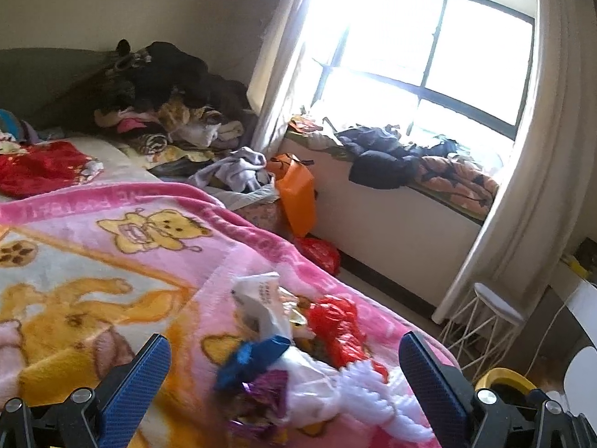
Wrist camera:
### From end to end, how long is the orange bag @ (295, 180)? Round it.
50cm.

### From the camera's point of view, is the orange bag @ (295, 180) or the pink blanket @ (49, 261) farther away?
The orange bag sits farther back.

